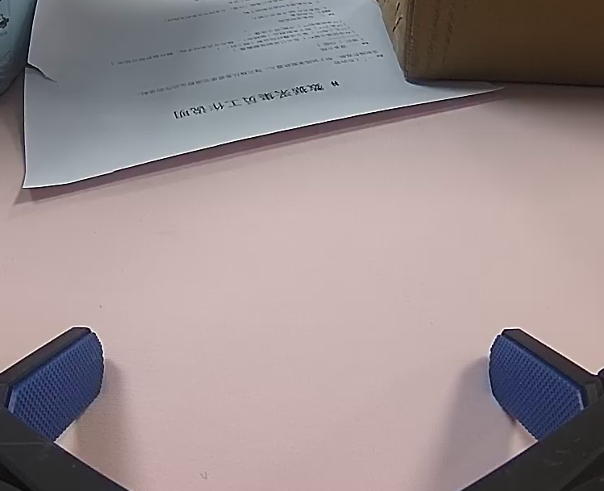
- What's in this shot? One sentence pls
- An open two-jaw gripper is over a mostly empty pink surface, with an upside-down printed sheet and part of a brown box along the top edge.
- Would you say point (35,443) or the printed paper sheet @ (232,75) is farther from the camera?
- the printed paper sheet @ (232,75)
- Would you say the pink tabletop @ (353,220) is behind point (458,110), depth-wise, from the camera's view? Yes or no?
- no
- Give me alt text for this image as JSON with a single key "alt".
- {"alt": "Open gripper jaws over a pale pink surface, with a printed sheet of paper and part of a brown box at the top"}
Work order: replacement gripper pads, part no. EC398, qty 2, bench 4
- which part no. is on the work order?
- EC398
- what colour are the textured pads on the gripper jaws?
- Blue
